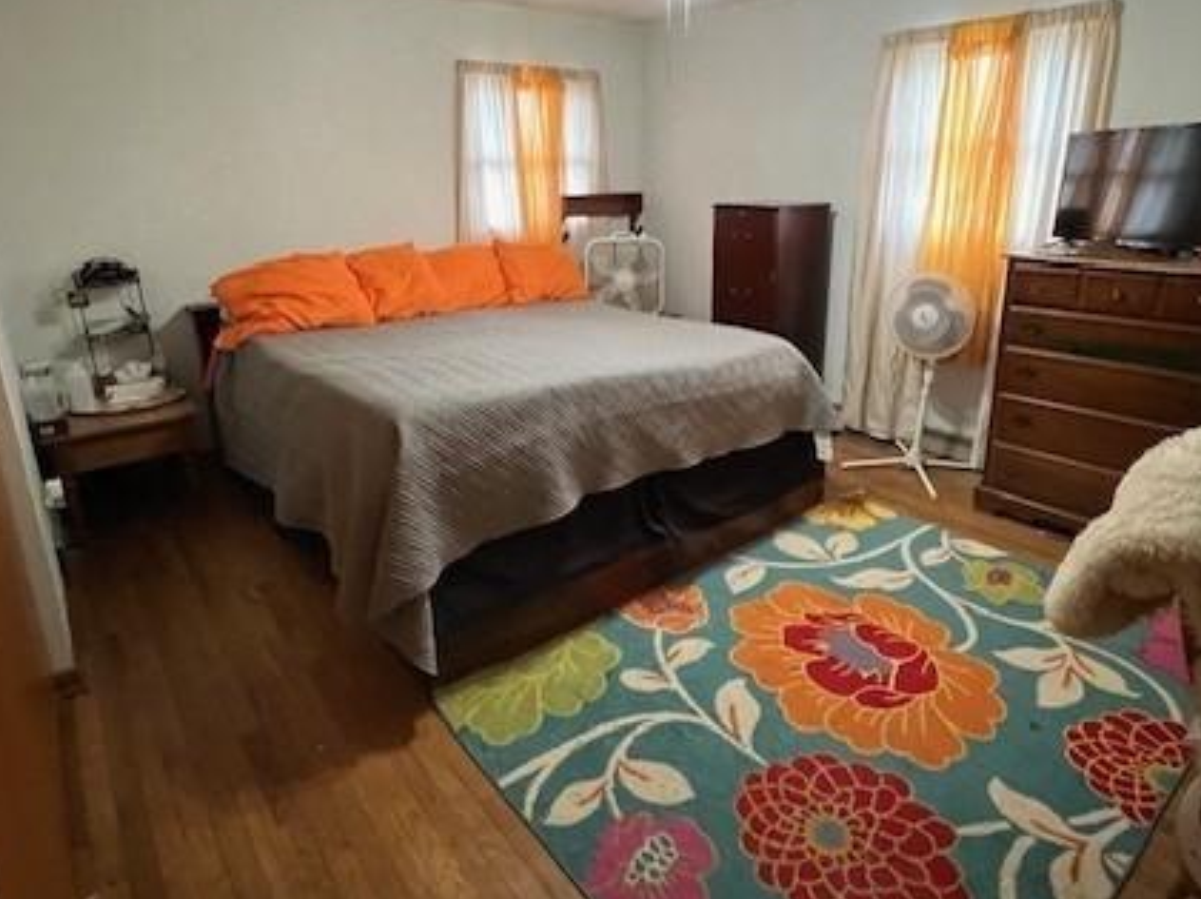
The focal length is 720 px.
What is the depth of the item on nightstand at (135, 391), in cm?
296.5
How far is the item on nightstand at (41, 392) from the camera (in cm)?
280.1
